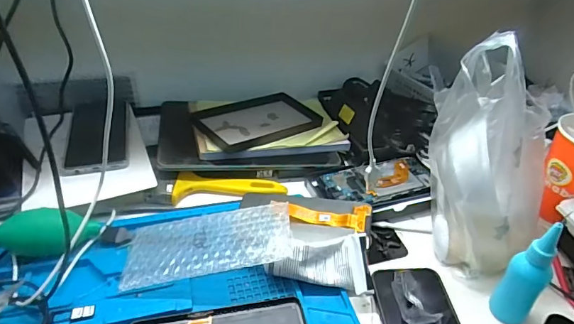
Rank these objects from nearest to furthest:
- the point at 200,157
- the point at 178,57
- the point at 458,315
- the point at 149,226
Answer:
the point at 458,315
the point at 149,226
the point at 200,157
the point at 178,57

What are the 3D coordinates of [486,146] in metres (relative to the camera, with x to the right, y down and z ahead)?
(0.196, -0.015, 0.413)

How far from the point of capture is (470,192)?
419mm

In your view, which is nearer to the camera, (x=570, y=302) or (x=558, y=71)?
(x=570, y=302)

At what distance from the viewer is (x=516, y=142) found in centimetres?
40.1

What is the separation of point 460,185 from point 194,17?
0.481m

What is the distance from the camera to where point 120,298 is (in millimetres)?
409

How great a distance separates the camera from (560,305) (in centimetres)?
44.0

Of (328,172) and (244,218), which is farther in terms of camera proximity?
(328,172)

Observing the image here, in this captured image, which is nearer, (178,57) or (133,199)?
(133,199)

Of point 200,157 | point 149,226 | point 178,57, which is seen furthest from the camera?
point 178,57

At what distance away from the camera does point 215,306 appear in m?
0.413

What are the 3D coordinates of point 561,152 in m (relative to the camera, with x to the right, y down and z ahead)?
(0.329, -0.011, 0.502)

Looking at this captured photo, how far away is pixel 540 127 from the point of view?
401mm

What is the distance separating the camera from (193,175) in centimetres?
55.9

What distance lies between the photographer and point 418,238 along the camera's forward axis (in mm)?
510

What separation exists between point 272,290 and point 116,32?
1.425 ft

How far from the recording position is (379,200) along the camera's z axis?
53.4 centimetres

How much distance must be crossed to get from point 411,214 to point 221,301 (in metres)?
0.268

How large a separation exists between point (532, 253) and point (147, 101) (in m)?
0.566

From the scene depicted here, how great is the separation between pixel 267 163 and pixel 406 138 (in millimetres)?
216

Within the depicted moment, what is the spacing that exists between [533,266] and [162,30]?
0.584m

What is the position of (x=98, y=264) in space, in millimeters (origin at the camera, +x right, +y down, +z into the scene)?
(-196, 107, 440)
